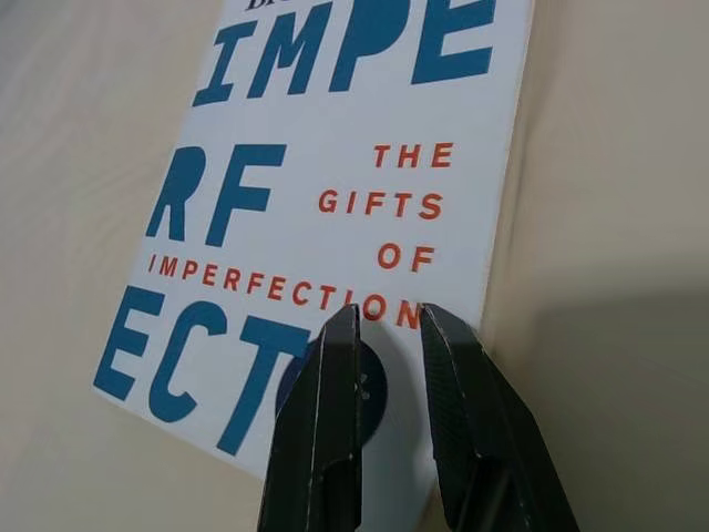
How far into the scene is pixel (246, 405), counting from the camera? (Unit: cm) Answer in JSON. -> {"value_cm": 12.9}
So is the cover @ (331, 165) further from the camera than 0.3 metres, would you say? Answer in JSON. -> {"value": false}
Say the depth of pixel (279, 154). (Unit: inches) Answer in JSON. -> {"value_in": 5.8}
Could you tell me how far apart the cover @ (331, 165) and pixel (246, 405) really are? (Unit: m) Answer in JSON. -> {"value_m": 0.074}
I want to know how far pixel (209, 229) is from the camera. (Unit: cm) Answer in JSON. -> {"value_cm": 15.6}
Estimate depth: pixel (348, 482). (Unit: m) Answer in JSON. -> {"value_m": 0.067}
